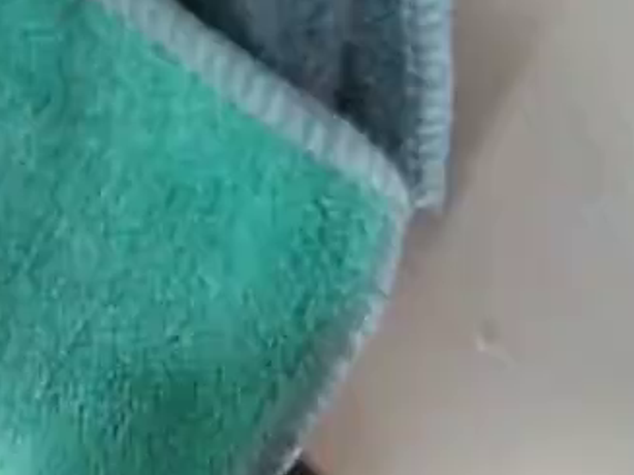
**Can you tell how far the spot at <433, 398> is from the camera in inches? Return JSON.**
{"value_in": 6.5}

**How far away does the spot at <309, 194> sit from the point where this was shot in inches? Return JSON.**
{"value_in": 3.9}

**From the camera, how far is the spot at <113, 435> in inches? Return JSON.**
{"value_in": 4.0}

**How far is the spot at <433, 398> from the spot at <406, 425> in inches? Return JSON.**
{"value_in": 0.5}

